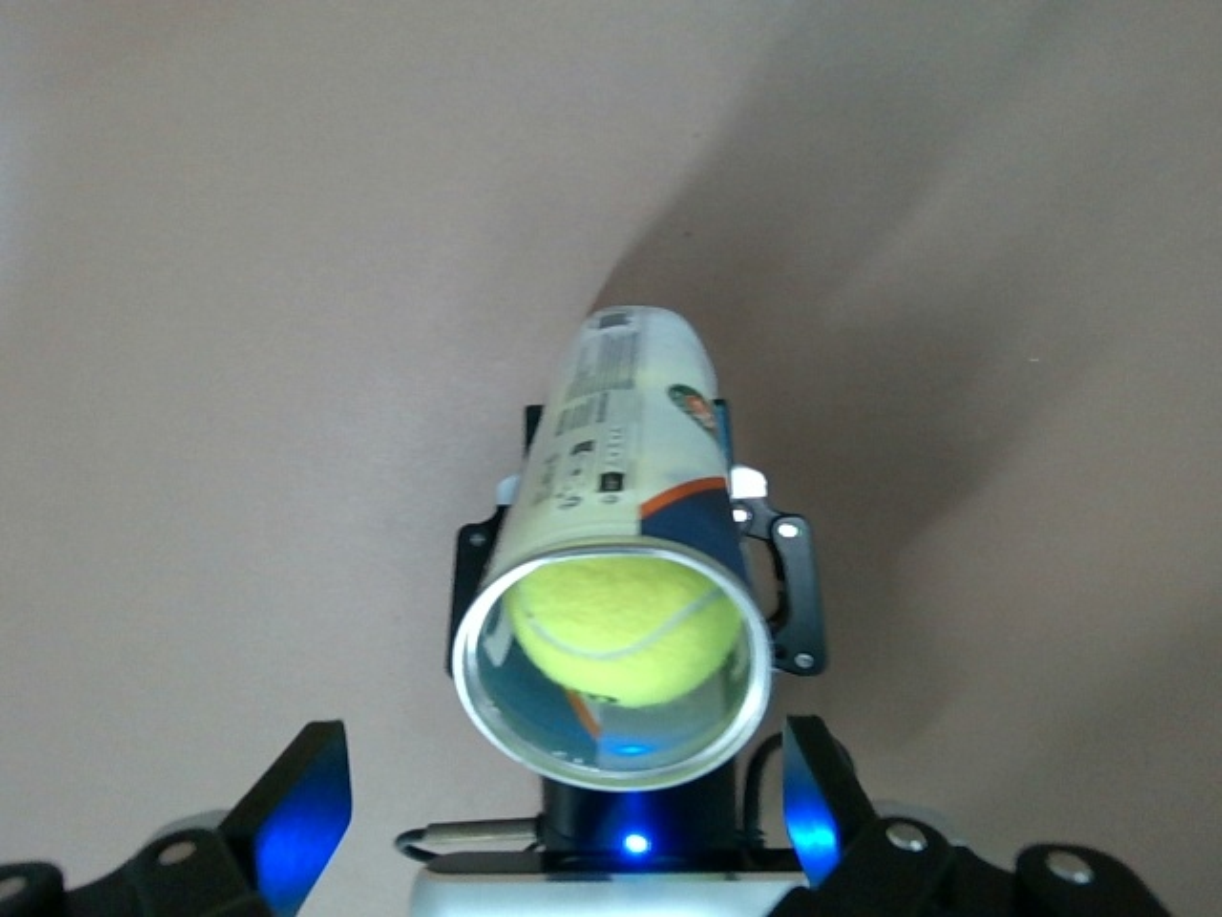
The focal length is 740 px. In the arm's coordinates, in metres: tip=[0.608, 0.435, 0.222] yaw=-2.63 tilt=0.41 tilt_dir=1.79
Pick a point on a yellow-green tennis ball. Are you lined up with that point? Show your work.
Yellow-green tennis ball: pixel (625, 629)
Where the gripper would land: (580, 668)
Error right in the picture ≈ 0.012 m
Error up in the picture ≈ 0.013 m
Picture right, in the arm's axes = (cos(yaw), sin(yaw)) = (cos(-2.63), sin(-2.63)) = (-0.872, -0.490)
Picture up, in the arm's axes = (-sin(yaw), cos(yaw)) = (0.490, -0.872)
Move = error right * picture right + error up * picture up = 0.012 * (-0.872, -0.490) + 0.013 * (0.490, -0.872) = (-0.004, -0.017) m
Target = tip + move = (0.608, 0.435) + (-0.004, -0.017) = (0.604, 0.418) m
Distance to move = sqrt((-0.004)^2 + (-0.017)^2) = 0.017 m
Lined up (within 0.02 m)? 0.017 < 0.02, so yes
